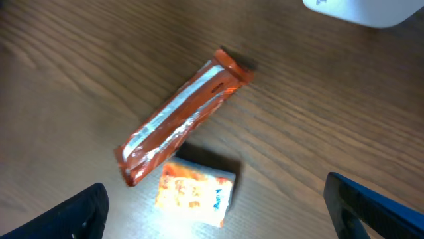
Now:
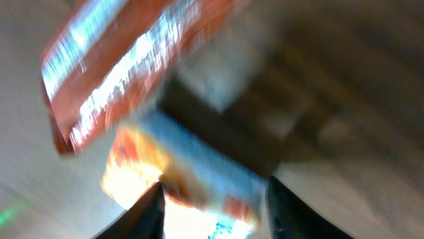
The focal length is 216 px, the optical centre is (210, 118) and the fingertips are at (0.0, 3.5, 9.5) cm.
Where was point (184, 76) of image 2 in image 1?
[189, 140]
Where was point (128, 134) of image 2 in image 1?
[168, 167]
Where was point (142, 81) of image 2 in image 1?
[175, 143]
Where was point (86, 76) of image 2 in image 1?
[150, 144]
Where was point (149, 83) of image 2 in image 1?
[177, 144]
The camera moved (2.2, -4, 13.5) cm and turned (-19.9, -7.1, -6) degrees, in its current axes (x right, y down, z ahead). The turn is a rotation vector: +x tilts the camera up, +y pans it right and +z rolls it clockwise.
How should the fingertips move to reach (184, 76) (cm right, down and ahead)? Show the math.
Match in image 1: (189, 140)
Lens distortion: small
Without the rotation = (189, 140) rotated by (19.9, 7.1, 6) degrees = (218, 63)
Disparity in x = 218 - 184 = 34 px
Pixels from centre = 218 - 210 = 8 px
Depth = (focal length · move right - pixels from centre · move ahead) / disparity = (216 · 2.2 - 8 · 13.5) / 34 = (475.2 - 108) / 34 = 367.2 / 34 = 10.8 cm
Right of the camera = (x - centre x) · depth / focal length = (184 - 210) · 10.8 / 216 = -1.3 cm
Down from the camera = (y - centre y) · depth / focal length = (76 - 118) · 10.8 / 216 = -2.1 cm
From the fingertips = (right, down, depth) - fingertips = (-1.3, -2.1, 10.8) - (0.0, 3.5, 9.5) = (-1.3, -5.6, 1.3) cm
Between the fingers? no
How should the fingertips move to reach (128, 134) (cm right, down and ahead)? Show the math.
Match in image 1: (168, 167)
Lens distortion: small
Without the rotation = (168, 167) rotated by (19.9, 7.1, 6) degrees = (195, 88)
Disparity in x = 195 - 128 = 67 px
Pixels from centre = 195 - 210 = -15 px
Depth = (focal length · move right - pixels from centre · move ahead) / disparity = (216 · 2.2 - (-15) · 13.5) / 67 = (475.2 - (-202.5)) / 67 = 677.7 / 67 = 10.1 cm
Right of the camera = (x - centre x) · depth / focal length = (128 - 210) · 10.1 / 216 = -3.8 cm
Down from the camera = (y - centre y) · depth / focal length = (134 - 118) · 10.1 / 216 = 0.7 cm
From the fingertips = (right, down, depth) - fingertips = (-3.8, 0.7, 10.1) - (0.0, 3.5, 9.5) = (-3.8, -2.8, 0.6) cm
Between the fingers? no
